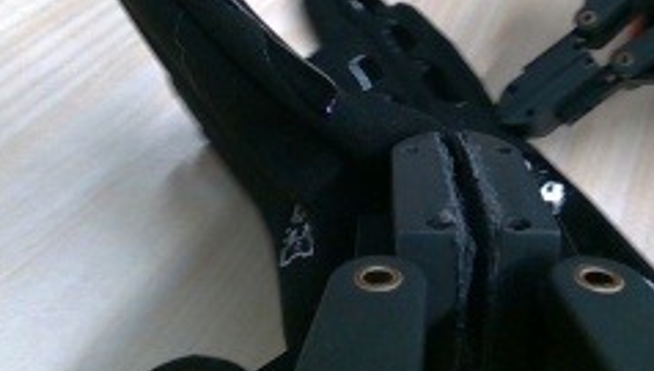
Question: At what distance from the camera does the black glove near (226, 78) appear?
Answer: approx. 124 mm

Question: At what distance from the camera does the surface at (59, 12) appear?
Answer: approx. 213 mm

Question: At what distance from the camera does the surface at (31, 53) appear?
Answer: approx. 203 mm

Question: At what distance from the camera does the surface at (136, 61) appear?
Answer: approx. 210 mm

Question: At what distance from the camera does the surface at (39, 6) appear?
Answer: approx. 213 mm

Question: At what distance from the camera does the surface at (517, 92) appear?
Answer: approx. 210 mm

